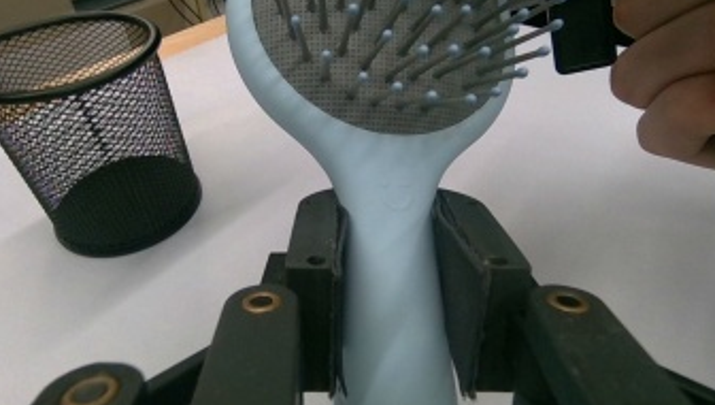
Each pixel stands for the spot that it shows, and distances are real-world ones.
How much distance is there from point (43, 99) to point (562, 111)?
0.311 m

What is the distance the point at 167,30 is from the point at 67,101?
1.500m

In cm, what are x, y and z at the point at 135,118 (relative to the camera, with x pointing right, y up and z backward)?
(-10.2, 3.8, -20.7)

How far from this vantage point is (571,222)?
0.817ft

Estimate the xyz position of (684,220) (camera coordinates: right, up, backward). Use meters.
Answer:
(0.171, -0.009, -0.246)

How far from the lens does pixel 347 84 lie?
0.087 meters

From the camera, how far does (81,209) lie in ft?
0.722

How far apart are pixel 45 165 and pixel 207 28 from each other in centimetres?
37.1

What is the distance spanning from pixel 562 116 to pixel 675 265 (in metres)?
0.136

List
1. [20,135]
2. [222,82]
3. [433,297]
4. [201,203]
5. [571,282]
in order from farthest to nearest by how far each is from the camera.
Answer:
1. [222,82]
2. [201,203]
3. [571,282]
4. [20,135]
5. [433,297]

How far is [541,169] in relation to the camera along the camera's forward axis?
0.284 meters

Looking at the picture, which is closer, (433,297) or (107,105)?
(433,297)

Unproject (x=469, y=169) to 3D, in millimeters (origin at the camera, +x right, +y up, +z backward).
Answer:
(68, 20, -287)

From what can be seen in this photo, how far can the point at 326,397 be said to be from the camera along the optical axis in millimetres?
182

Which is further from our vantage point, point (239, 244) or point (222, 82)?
point (222, 82)

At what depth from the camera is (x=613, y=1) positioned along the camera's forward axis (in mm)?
161

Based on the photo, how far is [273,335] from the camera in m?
0.062

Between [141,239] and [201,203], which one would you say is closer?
[141,239]

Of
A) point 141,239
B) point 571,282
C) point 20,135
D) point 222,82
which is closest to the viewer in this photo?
point 20,135

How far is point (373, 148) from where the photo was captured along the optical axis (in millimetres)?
91

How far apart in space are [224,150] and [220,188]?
41mm

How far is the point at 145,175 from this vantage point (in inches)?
8.83

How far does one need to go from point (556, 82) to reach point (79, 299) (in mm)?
353
